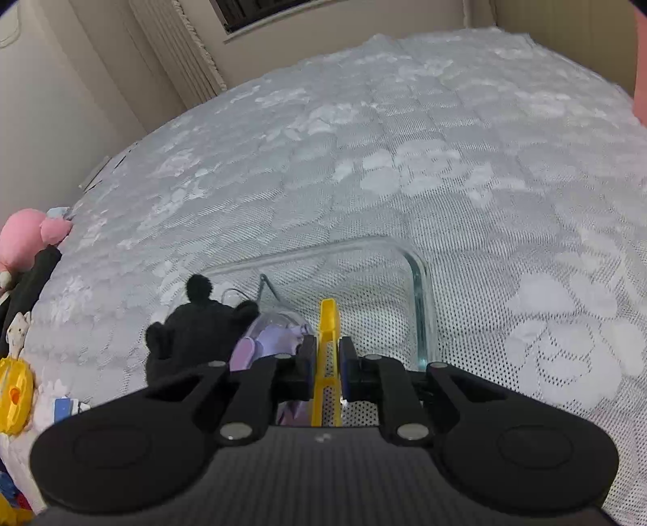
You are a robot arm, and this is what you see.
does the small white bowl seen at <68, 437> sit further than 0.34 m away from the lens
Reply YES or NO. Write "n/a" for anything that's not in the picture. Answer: n/a
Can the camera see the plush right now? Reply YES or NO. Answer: YES
